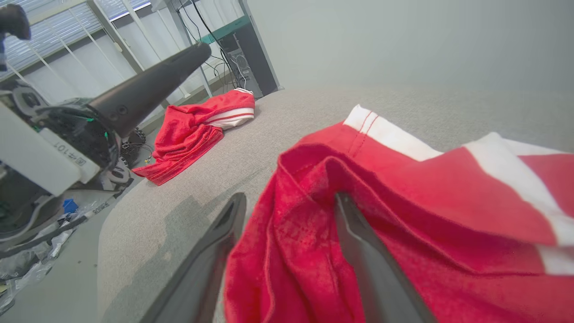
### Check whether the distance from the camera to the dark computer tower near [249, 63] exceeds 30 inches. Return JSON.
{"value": true}

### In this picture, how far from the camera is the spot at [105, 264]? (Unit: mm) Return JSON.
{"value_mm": 267}

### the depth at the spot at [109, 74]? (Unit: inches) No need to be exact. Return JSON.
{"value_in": 68}

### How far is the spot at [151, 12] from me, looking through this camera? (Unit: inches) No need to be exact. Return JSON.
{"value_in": 68}

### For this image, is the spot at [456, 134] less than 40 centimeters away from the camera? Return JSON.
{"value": true}

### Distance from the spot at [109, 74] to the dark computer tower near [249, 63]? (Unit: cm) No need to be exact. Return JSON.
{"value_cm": 124}

